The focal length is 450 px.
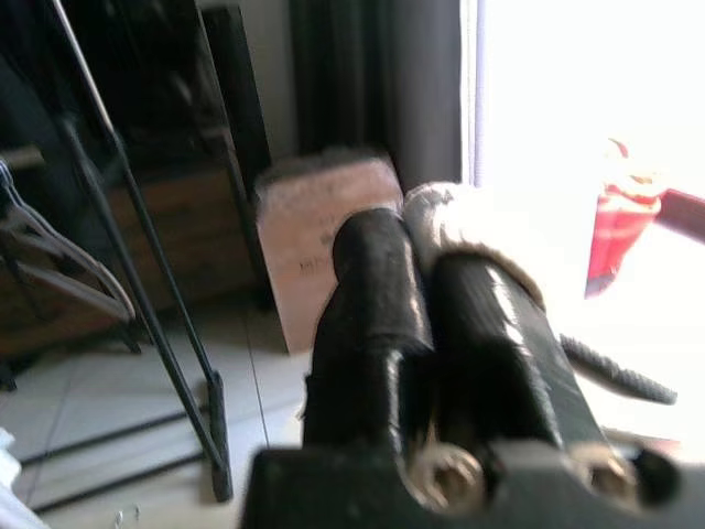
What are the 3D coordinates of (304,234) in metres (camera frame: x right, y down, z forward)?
(-0.116, -0.059, 1.039)

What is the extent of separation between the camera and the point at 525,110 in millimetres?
855

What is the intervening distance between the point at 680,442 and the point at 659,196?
106.2 centimetres

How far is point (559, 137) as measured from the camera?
84.0 cm

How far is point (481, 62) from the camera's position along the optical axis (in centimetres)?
87.7

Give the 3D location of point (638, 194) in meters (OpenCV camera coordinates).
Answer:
(0.781, -0.179, 1.215)

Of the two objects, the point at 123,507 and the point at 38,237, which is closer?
the point at 38,237

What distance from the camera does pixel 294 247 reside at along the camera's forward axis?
1051 mm

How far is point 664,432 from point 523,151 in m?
0.60

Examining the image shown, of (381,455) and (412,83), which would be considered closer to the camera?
(381,455)

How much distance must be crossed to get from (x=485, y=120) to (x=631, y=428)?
66.9 cm

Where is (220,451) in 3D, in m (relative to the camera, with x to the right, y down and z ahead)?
(-0.281, 0.403, 0.928)

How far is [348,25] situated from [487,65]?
1.223ft

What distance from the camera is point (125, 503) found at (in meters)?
0.96

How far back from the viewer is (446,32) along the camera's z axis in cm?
91.4

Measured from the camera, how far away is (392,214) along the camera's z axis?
0.256 ft

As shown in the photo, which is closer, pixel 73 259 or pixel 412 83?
pixel 73 259

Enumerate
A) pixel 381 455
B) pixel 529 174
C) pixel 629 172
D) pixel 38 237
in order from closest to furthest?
pixel 381 455
pixel 38 237
pixel 529 174
pixel 629 172

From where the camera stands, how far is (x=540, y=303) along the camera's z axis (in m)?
0.07

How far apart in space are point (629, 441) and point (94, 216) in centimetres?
72.9

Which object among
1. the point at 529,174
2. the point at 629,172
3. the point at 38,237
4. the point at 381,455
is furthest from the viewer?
the point at 629,172

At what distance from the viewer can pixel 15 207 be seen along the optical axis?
0.61 metres

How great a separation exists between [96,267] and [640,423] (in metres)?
0.70
